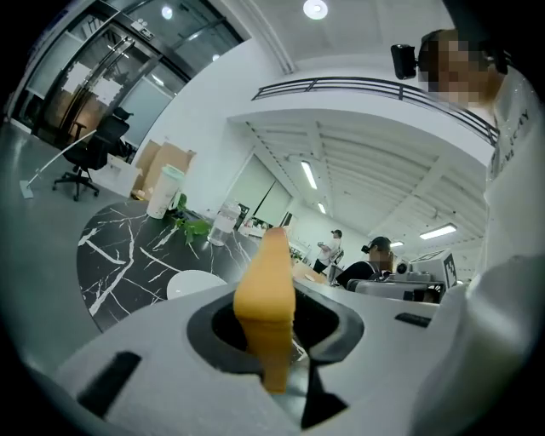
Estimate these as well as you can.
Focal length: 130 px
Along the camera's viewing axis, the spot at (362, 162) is 200.6 cm out.
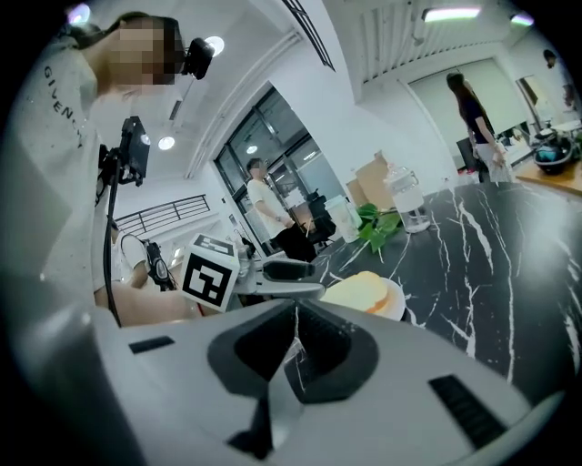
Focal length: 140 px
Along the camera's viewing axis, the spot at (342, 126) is 244.5 cm out.
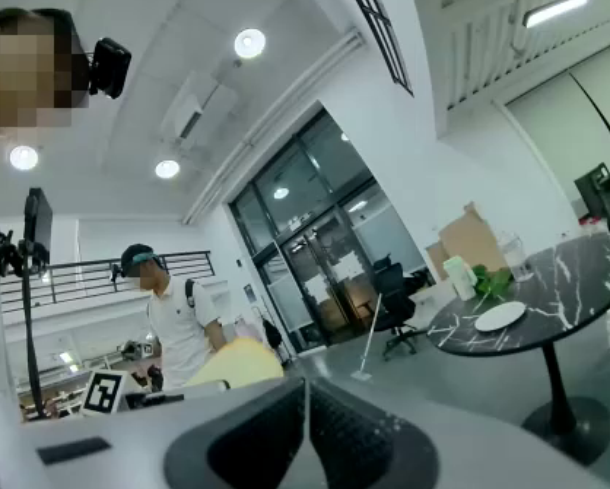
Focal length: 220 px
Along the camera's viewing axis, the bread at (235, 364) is 23.9 cm out.
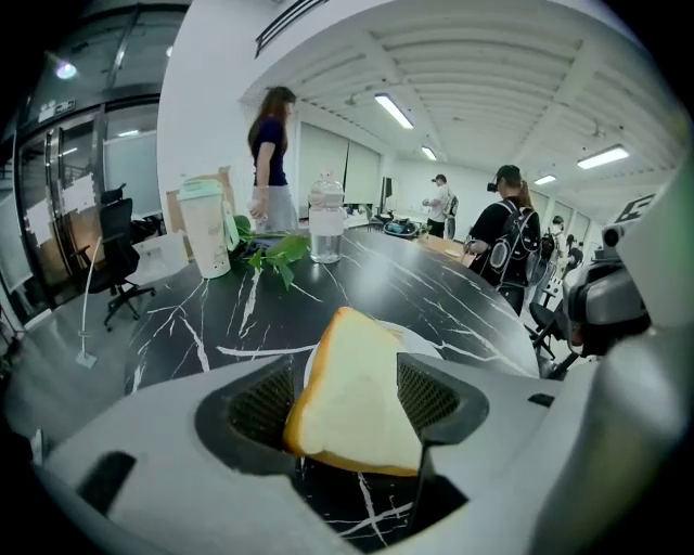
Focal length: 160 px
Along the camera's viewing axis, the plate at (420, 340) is 18.8 cm out.
